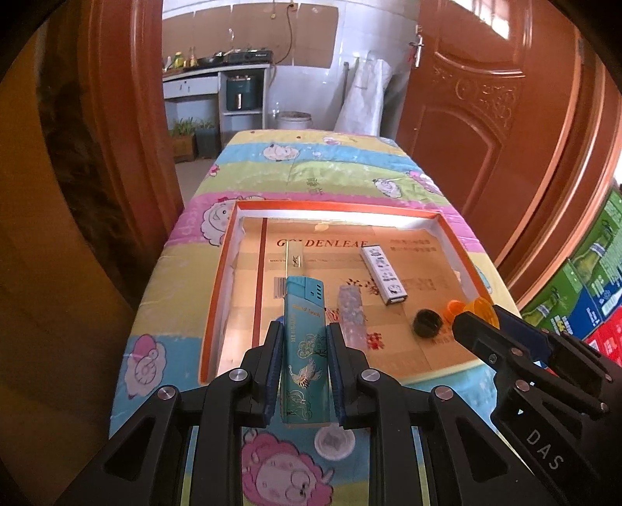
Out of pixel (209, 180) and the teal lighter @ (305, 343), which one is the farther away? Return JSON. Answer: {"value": "pixel (209, 180)"}
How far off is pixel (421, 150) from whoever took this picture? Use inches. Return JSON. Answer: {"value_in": 34.9}
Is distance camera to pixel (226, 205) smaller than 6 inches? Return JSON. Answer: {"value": false}
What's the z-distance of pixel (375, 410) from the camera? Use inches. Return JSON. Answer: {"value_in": 2.6}
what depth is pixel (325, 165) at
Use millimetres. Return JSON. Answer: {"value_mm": 463}
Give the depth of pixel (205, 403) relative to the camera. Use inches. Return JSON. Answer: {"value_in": 2.4}
